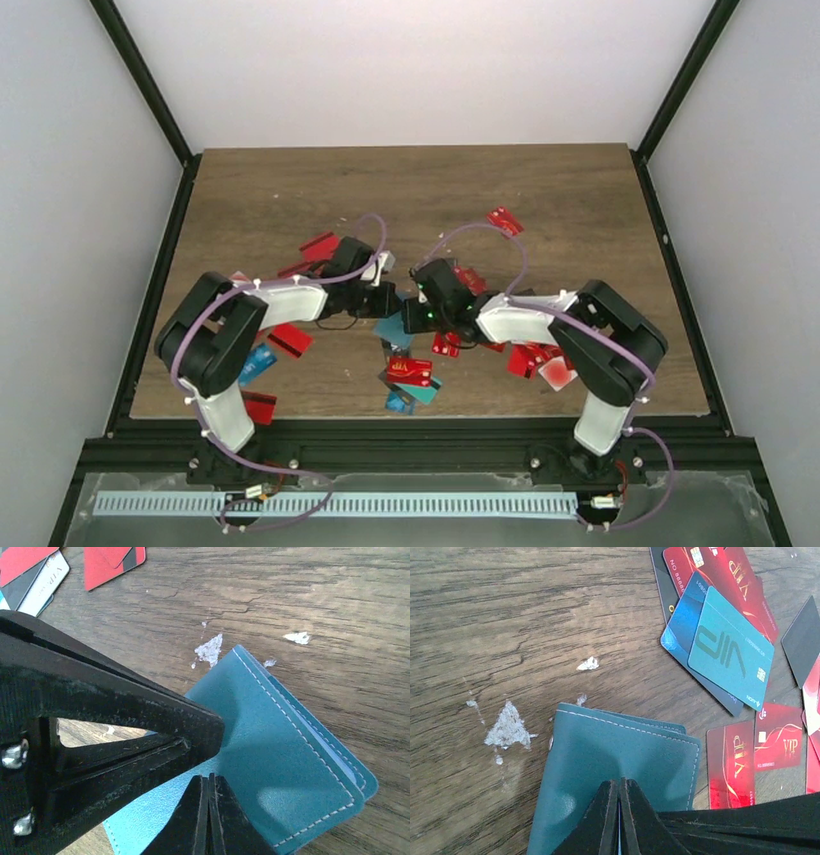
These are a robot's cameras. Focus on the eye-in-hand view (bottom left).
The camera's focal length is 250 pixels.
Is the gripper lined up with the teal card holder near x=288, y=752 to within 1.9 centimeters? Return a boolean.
False

